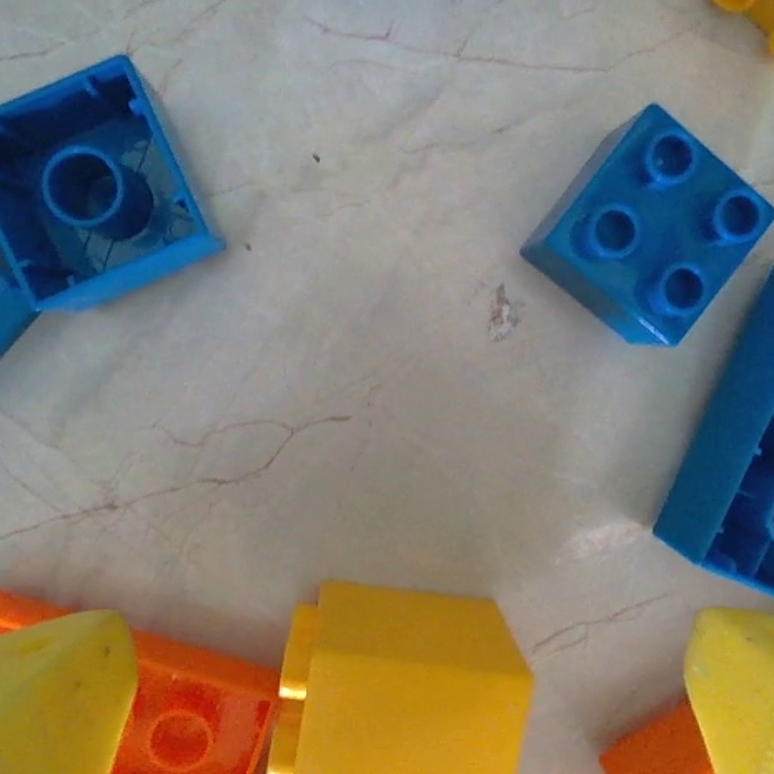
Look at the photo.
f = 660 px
Do you know how far the fingertips are from the orange lego at [197, 731]?
0.067 meters away.

